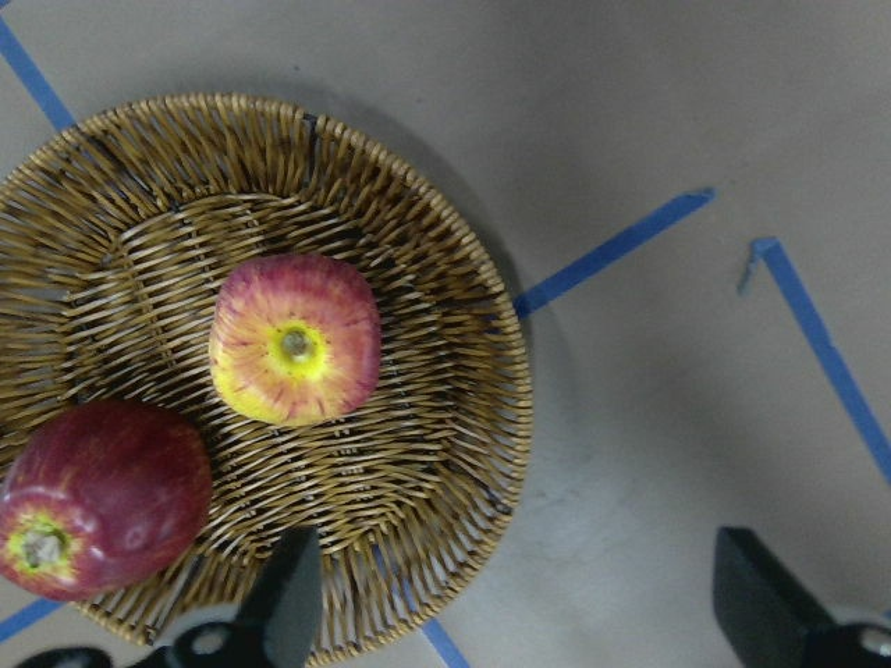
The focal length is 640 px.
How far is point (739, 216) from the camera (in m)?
0.288
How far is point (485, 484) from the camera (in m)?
0.289
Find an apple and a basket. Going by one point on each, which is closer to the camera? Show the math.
Apple: at (106, 487), depth ≈ 24.5 cm
Basket: at (128, 219), depth ≈ 27.6 cm
Compare the depths: 24.5 < 27.6
Answer: apple
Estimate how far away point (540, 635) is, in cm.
33.1
